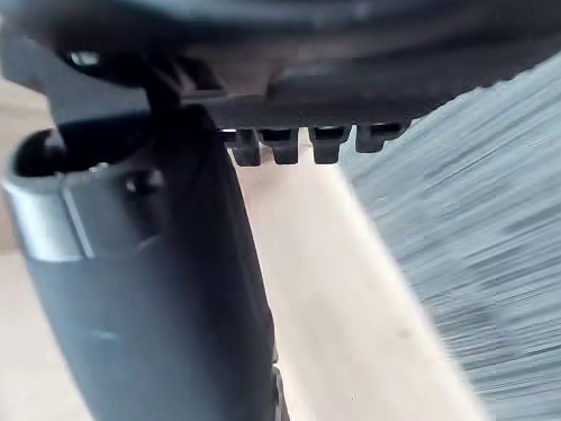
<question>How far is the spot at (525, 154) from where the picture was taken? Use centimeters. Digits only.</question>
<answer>53.7</answer>
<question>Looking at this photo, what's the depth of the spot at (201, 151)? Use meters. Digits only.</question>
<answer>0.057</answer>
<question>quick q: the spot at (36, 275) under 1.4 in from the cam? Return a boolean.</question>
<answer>false</answer>
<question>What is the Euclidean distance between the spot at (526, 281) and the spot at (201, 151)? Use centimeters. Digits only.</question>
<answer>65.7</answer>
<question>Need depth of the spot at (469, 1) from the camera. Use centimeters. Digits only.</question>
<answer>4.2</answer>
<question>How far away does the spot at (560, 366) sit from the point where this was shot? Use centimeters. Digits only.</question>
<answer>52.8</answer>
